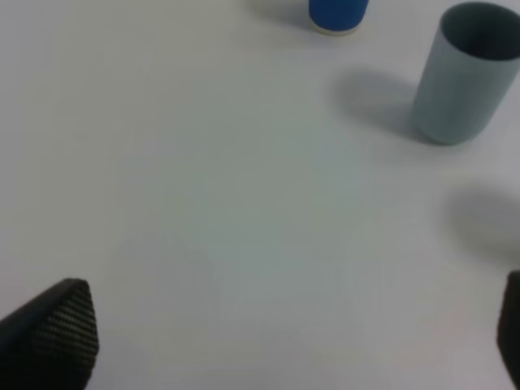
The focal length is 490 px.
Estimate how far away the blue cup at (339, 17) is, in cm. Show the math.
Real size ≈ 4.9 cm
Opposite edges: (309, 17), (362, 17)
Size in the image = 362 − 309 = 53 px
Distance = focal length × real size ÷ size in the image = 490 × 4.9 ÷ 53 = 45.3 cm
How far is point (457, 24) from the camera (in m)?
0.349
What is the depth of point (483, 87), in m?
0.336
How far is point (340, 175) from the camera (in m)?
0.382
